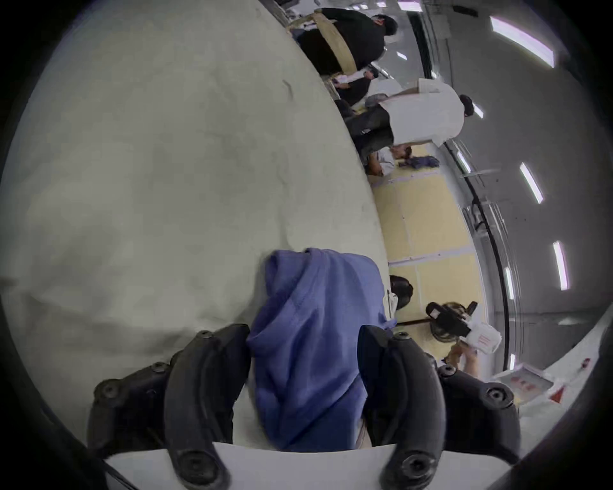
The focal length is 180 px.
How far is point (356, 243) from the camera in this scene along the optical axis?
16.37 inches

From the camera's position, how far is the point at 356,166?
82.3 centimetres

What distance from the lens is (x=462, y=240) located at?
1.368 metres

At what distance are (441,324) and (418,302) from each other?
4.419 ft

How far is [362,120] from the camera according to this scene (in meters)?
0.991

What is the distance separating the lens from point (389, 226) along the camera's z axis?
176.8 cm

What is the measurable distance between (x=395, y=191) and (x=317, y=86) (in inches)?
66.16

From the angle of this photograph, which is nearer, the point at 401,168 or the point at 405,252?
the point at 405,252

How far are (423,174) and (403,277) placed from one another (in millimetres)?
1252

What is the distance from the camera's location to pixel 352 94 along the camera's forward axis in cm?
196.5

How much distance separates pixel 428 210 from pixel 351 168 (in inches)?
58.71

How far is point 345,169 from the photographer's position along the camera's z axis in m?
0.496

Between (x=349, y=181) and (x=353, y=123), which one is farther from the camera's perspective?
(x=353, y=123)

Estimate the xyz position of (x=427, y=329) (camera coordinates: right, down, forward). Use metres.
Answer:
(1.074, 0.738, 1.271)

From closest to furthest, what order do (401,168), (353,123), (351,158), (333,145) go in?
(333,145) → (351,158) → (353,123) → (401,168)

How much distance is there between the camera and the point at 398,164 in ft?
6.366

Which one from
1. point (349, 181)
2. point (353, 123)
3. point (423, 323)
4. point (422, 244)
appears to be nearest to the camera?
point (349, 181)

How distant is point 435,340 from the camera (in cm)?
120.2

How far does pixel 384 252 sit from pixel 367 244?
2.289ft

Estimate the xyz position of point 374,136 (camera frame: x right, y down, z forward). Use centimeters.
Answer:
(47.5, -76.7, 106.9)

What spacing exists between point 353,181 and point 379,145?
2.667ft

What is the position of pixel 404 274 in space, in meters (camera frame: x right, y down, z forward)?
(0.919, 0.273, 1.549)

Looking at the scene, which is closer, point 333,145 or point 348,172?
point 333,145
